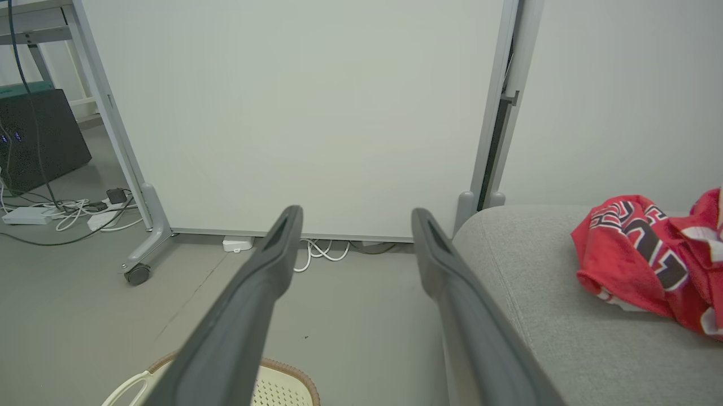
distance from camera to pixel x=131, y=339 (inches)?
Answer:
about 24.8 in
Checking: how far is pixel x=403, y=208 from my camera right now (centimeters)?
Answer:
about 78.6 cm
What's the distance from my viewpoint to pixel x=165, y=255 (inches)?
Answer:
about 35.4 in
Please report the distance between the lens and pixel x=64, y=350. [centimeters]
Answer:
about 59.8 cm
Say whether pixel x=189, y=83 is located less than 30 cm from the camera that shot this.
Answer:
no
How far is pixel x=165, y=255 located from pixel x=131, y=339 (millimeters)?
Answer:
about 325 mm
